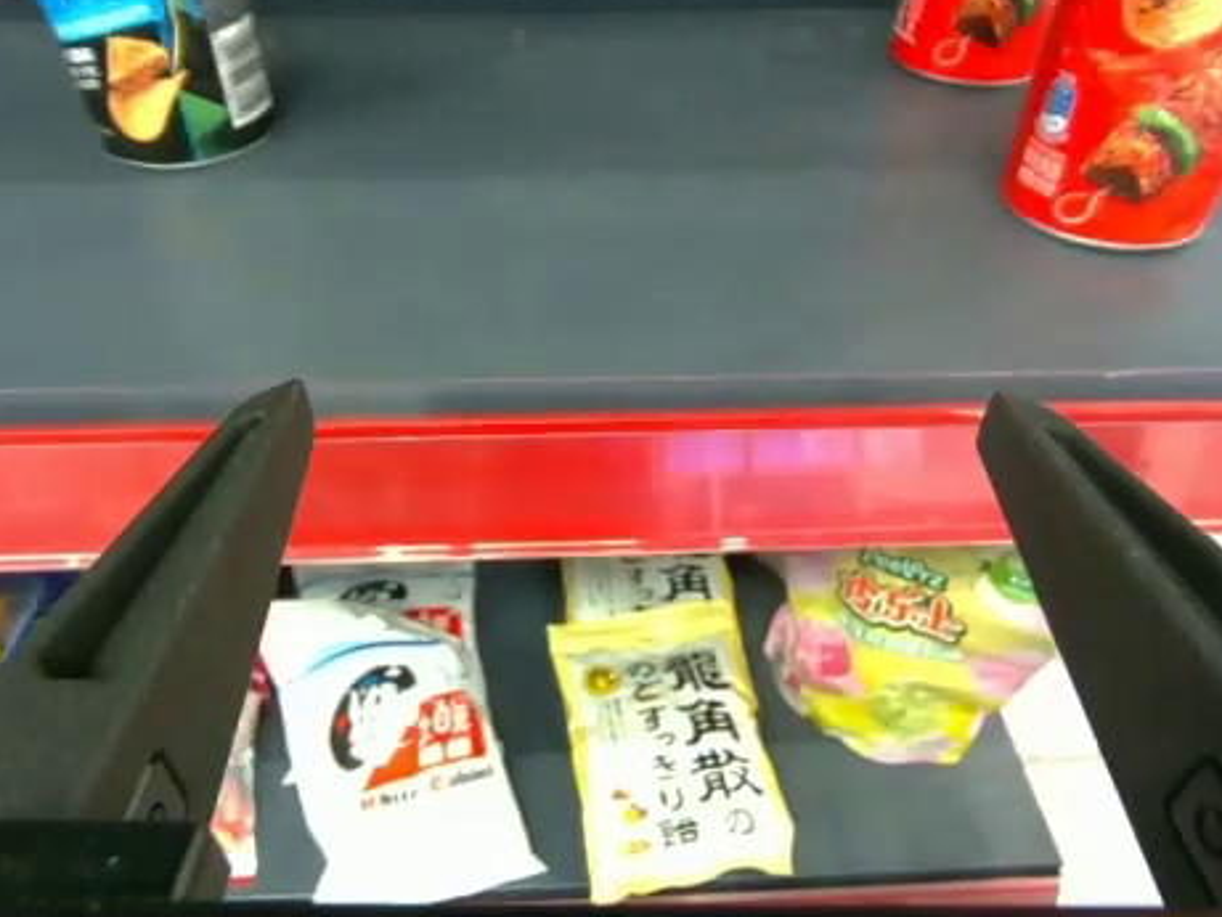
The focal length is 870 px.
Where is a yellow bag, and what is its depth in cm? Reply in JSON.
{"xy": [685, 814], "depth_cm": 53.1}
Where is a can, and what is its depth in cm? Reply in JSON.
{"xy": [1180, 38], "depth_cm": 24.1}
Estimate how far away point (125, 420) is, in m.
0.224
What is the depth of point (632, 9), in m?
0.435
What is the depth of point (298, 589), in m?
0.638
